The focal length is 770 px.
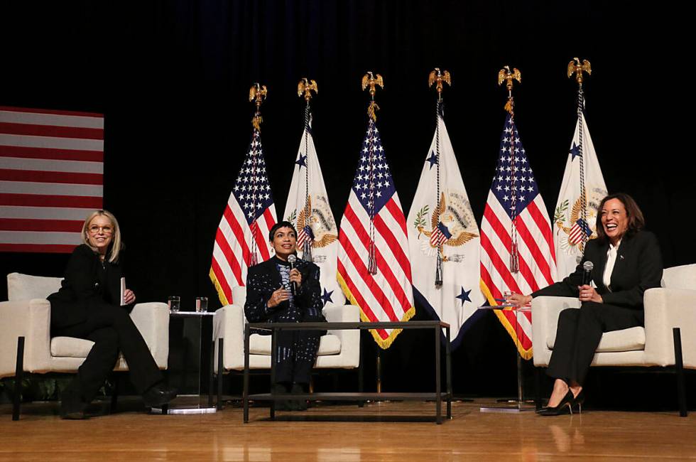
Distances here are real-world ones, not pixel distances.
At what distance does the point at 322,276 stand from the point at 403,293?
56 cm

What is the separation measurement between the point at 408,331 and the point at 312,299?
1.39 metres

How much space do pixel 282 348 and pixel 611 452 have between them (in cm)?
220

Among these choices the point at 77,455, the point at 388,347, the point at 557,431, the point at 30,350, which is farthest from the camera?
the point at 388,347

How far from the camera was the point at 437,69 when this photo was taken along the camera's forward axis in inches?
211

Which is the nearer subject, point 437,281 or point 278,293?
point 278,293

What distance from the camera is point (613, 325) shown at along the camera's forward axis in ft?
12.2

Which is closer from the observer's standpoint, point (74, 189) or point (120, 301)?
point (120, 301)

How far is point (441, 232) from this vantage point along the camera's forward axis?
5.16 meters

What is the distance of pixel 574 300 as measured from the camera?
411cm

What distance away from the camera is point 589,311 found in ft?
12.0

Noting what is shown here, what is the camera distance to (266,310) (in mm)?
4160

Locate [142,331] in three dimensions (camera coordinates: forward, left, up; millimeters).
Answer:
(4020, 1072, -524)

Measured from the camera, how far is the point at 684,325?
3.61 metres

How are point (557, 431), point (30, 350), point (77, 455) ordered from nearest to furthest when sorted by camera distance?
point (77, 455)
point (557, 431)
point (30, 350)

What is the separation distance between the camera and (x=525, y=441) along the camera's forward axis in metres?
2.43

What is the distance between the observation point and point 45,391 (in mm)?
5277

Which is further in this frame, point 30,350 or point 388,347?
point 388,347

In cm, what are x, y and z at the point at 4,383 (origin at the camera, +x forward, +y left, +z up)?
(497, 221, -98)

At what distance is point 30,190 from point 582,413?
3951 millimetres

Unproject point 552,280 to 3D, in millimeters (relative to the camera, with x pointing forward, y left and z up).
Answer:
(4977, -1323, -319)

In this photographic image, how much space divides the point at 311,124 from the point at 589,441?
12.5ft

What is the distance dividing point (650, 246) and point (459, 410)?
1269mm
